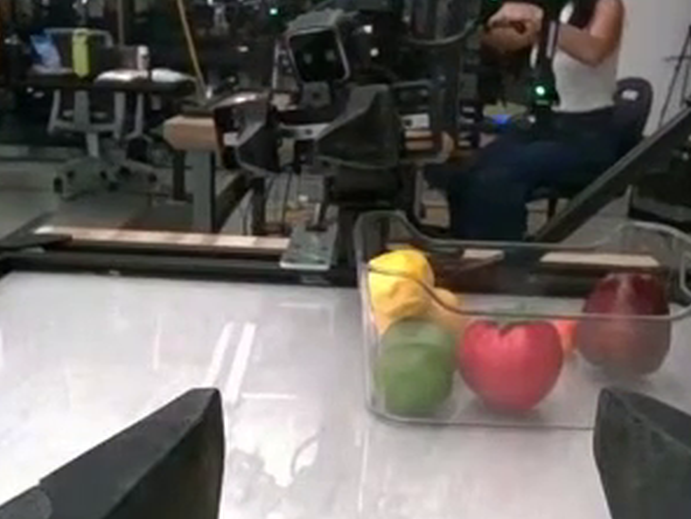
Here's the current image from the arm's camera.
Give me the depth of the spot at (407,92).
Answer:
22.1 in.
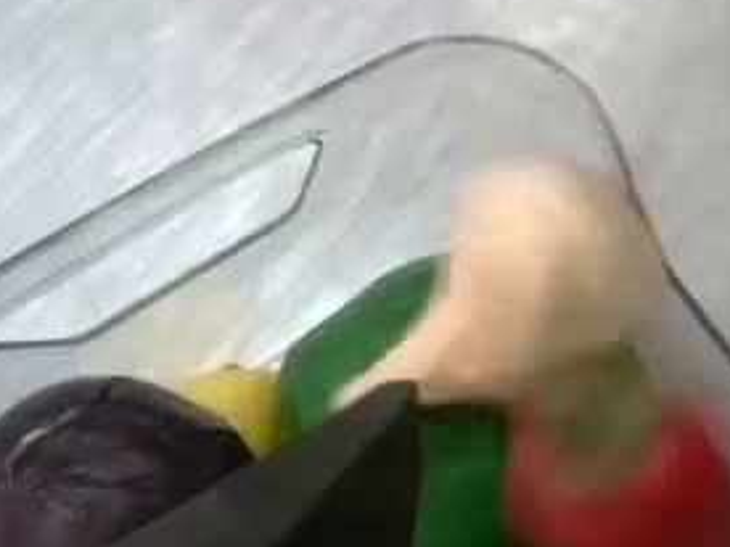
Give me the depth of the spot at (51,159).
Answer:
11.8 in.
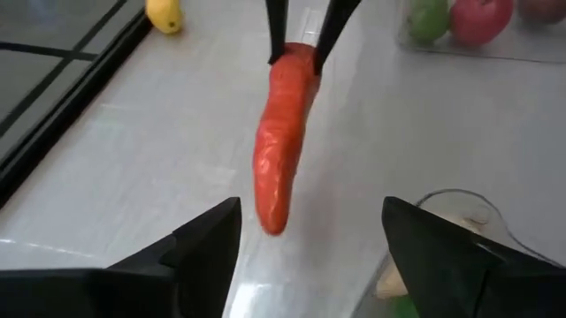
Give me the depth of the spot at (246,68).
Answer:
15.5 in.
